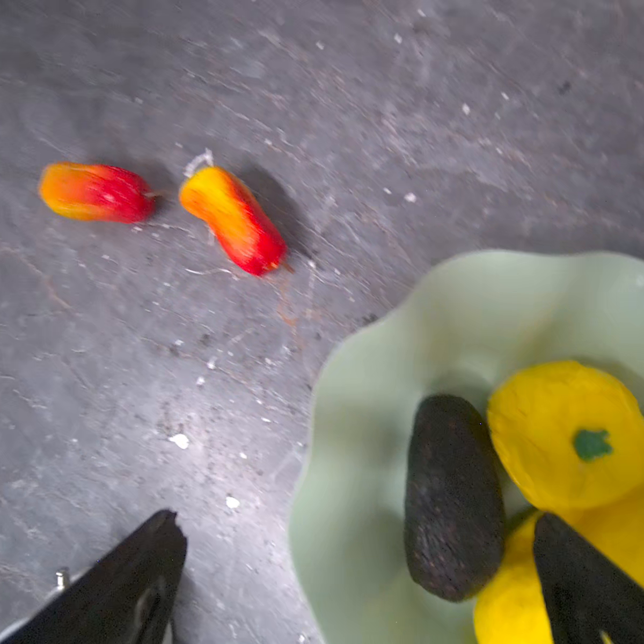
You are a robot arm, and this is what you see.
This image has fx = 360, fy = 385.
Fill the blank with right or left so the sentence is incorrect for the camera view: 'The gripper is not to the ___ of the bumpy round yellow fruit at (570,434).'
Left.
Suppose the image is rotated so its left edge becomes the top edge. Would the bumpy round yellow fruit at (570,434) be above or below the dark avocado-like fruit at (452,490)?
Below.
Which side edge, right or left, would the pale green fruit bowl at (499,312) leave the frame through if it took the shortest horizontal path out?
Right.
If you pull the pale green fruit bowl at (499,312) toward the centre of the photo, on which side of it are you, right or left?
Left.
